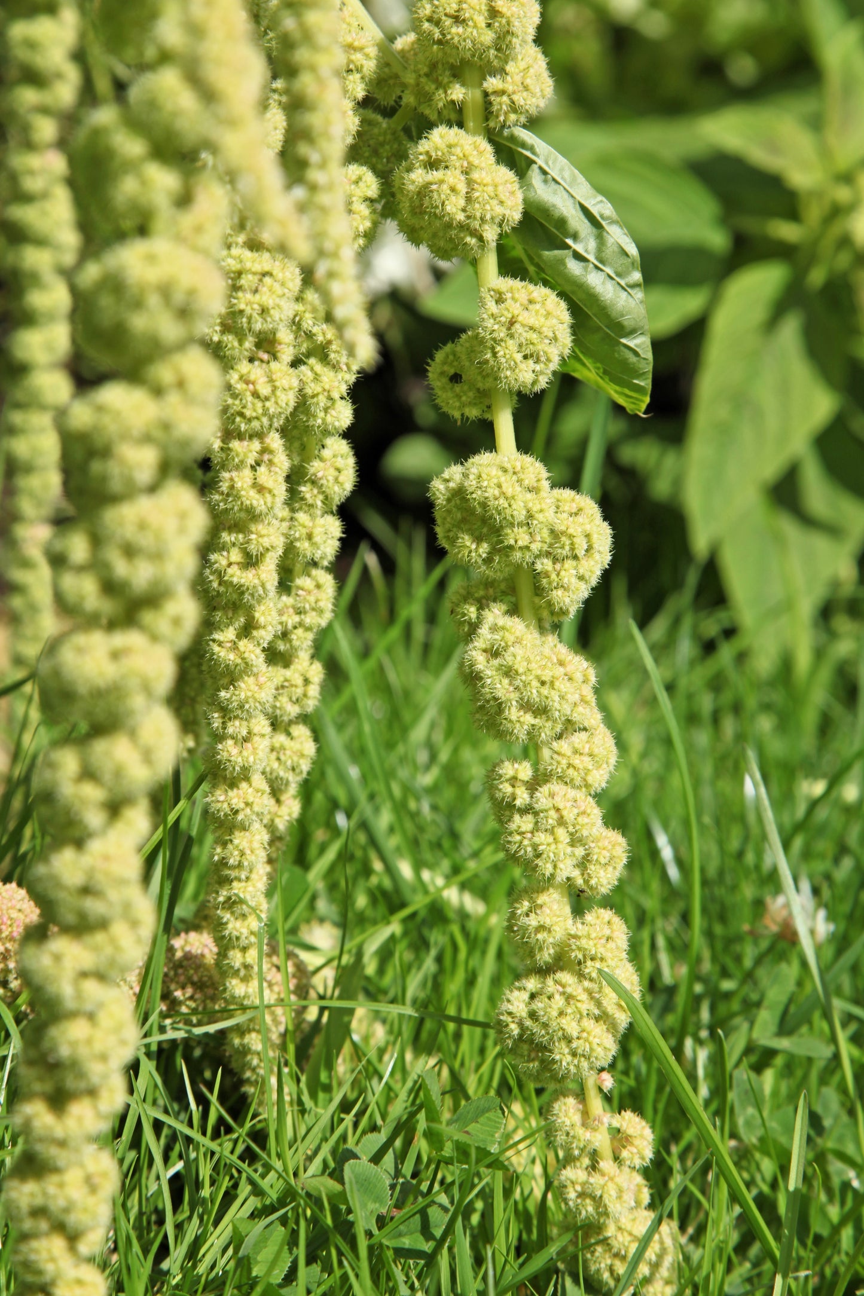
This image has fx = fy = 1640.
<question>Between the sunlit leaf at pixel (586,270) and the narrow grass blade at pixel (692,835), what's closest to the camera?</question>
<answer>sunlit leaf</answer>
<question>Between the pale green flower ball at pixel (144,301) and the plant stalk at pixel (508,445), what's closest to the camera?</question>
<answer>pale green flower ball</answer>
